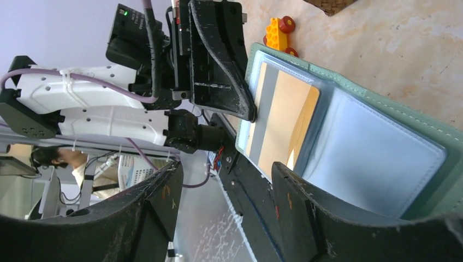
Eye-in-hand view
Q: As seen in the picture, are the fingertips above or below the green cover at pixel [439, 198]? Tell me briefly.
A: The fingertips appear above the green cover at pixel [439, 198] in the picture.
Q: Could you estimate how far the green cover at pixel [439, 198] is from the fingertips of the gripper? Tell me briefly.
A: Looks like 10.4 cm.
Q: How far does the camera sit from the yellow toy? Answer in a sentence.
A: I'd say 40.3 cm.
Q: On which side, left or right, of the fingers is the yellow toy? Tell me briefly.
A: Going by the photo, right.
